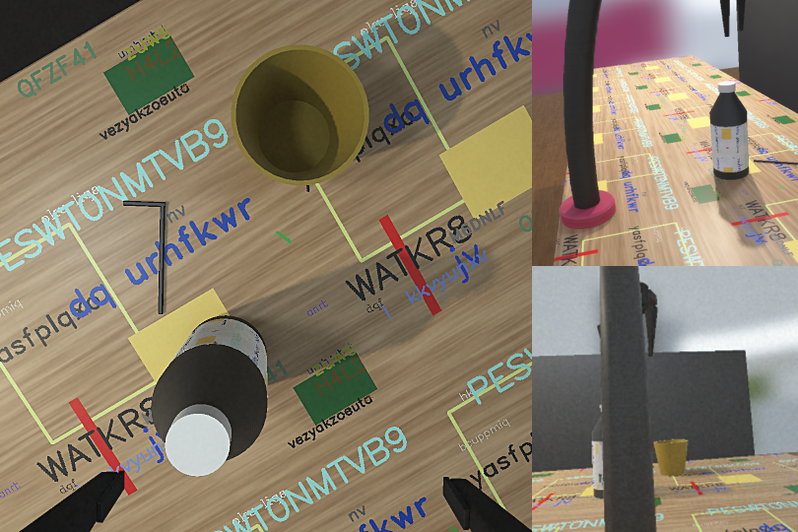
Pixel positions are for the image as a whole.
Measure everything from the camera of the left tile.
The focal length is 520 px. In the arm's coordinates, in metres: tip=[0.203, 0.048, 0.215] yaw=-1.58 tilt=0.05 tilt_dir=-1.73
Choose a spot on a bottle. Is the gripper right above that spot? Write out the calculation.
Bottle: pixel (212, 395)
Spot straight below the gripper: (272, 324)
Error right in the picture ≈ -0.033 m
Error up in the picture ≈ -0.009 m
Picture right, in the arm's axes = (cos(yaw), sin(yaw)) = (cos(-1.58), sin(-1.58)) = (-0.009, -1.000)
Picture up, in the arm's axes = (-sin(yaw), cos(yaw)) = (1.000, -0.009)
Move = error right * picture right + error up * picture up = -0.033 * (-0.009, -1.000) + (-0.009) * (1.000, -0.009) = (-0.009, 0.033) m
Goal = tip + move = (0.203, 0.048) + (-0.009, 0.033) = (0.194, 0.081) m
Length of the move = sqrt((-0.009)^2 + 0.033^2) = 0.034 m
Lined up (within 0.02 m)? 0.034 >= 0.02, so no
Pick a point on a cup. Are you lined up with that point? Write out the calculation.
Cup: pixel (299, 114)
Spot straight below the gripper: (272, 324)
Error right in the picture ≈ 0.017 m
Error up in the picture ≈ 0.163 m
Picture right, in the arm's axes = (cos(yaw), sin(yaw)) = (cos(-1.58), sin(-1.58)) = (-0.009, -1.000)
Picture up, in the arm's axes = (-sin(yaw), cos(yaw)) = (1.000, -0.009)
Move = error right * picture right + error up * picture up = 0.017 * (-0.009, -1.000) + 0.163 * (1.000, -0.009) = (0.163, -0.018) m
Goal = tip + move = (0.203, 0.048) + (0.163, -0.018) = (0.366, 0.030) m
Length of the move = sqrt(0.163^2 + (-0.018)^2) = 0.164 m
Lined up (within 0.02 m)? 0.164 >= 0.02, so no
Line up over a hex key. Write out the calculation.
Hex key: pixel (162, 243)
Spot straight below the gripper: (272, 324)
Error right in the picture ≈ -0.087 m
Error up in the picture ≈ 0.062 m
Picture right, in the arm's axes = (cos(yaw), sin(yaw)) = (cos(-1.58), sin(-1.58)) = (-0.009, -1.000)
Picture up, in the arm's axes = (-sin(yaw), cos(yaw)) = (1.000, -0.009)
Move = error right * picture right + error up * picture up = -0.087 * (-0.009, -1.000) + 0.062 * (1.000, -0.009) = (0.063, 0.086) m
Goal = tip + move = (0.203, 0.048) + (0.063, 0.086) = (0.266, 0.134) m
Length of the move = sqrt(0.063^2 + 0.086^2) = 0.107 m
Lined up to begin with (within 0.02 m)? 0.107 >= 0.02, so no
